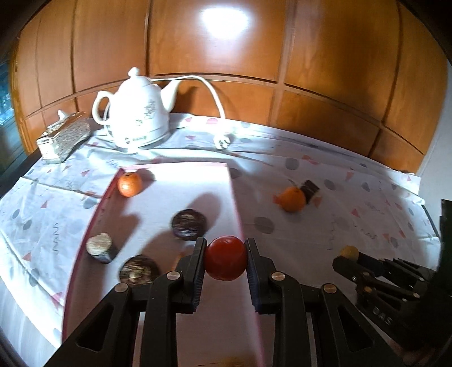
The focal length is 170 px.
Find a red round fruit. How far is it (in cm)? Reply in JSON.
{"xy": [226, 258], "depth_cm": 10.0}
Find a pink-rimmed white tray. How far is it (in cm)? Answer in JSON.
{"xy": [180, 175], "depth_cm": 28.1}
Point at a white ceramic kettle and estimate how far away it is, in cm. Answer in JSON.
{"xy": [138, 110], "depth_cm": 30.4}
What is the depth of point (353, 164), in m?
0.41
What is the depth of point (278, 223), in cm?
23.8
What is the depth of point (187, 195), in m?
0.26
